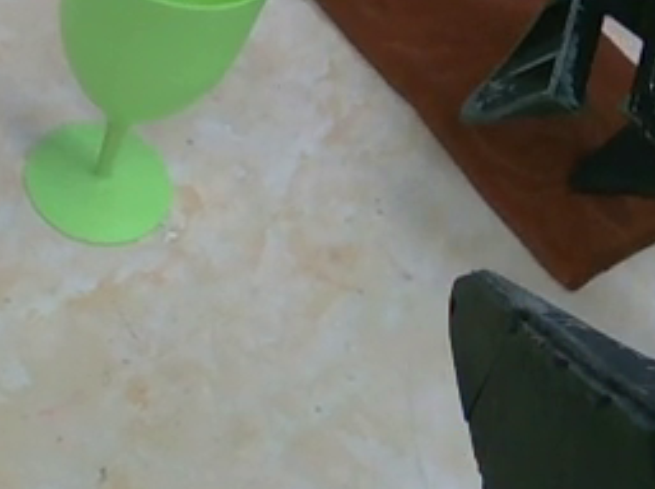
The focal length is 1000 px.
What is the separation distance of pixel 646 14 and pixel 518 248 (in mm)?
142

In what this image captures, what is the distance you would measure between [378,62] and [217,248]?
0.177 metres

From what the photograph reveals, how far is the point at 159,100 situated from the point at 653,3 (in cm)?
25.1

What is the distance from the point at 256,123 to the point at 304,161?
0.034 metres

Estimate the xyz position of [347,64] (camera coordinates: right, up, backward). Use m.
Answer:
(0.011, 0.109, -0.605)

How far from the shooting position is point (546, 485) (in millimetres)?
121

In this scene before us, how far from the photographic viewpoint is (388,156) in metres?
0.574

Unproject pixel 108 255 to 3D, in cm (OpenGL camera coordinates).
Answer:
(-10.5, -0.6, -47.0)

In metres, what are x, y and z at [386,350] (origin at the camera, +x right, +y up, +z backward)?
(0.027, -0.051, -0.501)

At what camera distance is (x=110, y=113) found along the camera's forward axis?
405 millimetres

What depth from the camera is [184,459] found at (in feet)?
1.413

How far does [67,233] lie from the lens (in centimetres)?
46.6

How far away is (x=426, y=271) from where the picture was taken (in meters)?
0.539

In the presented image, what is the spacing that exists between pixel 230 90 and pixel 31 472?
0.814 feet

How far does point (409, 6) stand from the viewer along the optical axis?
634 mm

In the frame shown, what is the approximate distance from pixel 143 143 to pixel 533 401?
1.355 feet

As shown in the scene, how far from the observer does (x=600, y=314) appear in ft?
1.861

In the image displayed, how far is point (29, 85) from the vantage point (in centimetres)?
50.7
